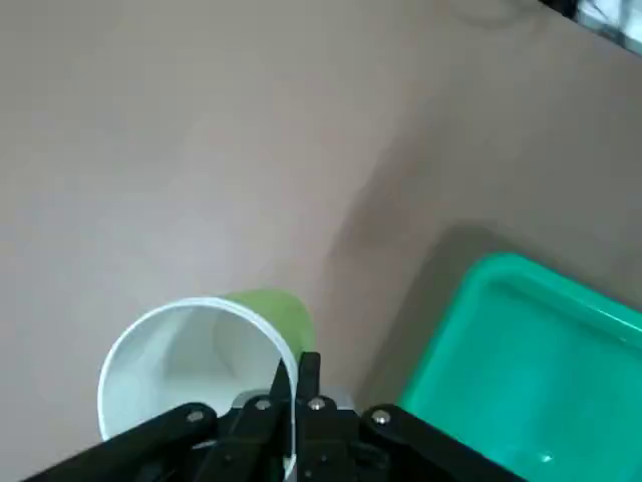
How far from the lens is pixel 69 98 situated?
0.343m

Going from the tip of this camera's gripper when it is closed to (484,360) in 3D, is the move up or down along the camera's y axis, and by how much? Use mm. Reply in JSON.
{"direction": "down", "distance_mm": 56}

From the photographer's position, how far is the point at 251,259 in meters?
0.357

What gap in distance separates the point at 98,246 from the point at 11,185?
0.095 metres

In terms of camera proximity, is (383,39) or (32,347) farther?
(32,347)

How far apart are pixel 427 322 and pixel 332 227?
125 mm

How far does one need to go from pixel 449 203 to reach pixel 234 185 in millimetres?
194

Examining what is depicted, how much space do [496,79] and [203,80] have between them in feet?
0.842

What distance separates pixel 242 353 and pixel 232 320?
1.8 centimetres

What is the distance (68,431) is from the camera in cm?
37.6

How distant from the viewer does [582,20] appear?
1.092ft

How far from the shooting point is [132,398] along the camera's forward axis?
0.451ft

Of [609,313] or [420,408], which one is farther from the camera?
[420,408]

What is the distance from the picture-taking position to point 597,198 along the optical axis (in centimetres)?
34.7

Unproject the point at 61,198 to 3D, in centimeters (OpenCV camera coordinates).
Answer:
(-23.9, -4.4, 35.3)

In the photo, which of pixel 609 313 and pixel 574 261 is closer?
pixel 609 313

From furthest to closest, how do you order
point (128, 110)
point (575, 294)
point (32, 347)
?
point (32, 347)
point (128, 110)
point (575, 294)

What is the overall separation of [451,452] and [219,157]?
31.3 centimetres

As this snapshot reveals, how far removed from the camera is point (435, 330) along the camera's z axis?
360 millimetres

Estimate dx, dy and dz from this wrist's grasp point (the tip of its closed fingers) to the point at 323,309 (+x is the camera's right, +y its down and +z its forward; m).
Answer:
(0.009, 0.008, 0.205)

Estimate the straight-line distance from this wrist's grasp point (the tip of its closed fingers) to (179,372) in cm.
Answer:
5.1

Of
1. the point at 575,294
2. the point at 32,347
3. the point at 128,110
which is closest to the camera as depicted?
the point at 575,294

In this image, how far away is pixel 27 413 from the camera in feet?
1.228

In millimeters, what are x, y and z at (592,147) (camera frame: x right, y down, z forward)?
(239, -88, 342)

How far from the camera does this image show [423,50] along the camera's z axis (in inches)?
13.24

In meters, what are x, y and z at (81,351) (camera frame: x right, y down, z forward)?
(-0.230, 0.100, 0.368)

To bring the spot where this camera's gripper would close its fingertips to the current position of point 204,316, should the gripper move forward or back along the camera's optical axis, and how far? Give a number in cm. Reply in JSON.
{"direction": "forward", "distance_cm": 2.0}
